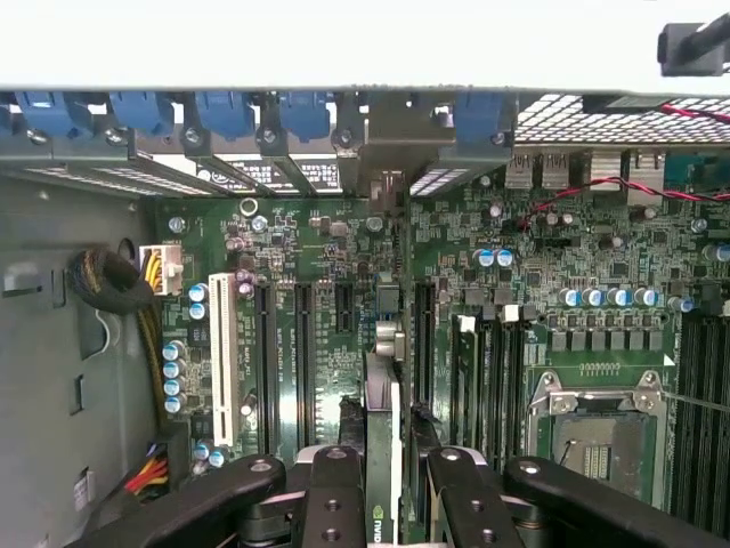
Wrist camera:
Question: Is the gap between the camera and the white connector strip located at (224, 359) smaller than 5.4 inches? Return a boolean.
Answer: false

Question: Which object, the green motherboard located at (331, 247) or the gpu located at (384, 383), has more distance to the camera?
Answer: It's the green motherboard.

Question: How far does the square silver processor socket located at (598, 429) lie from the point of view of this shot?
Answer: Estimated at 239 millimetres.

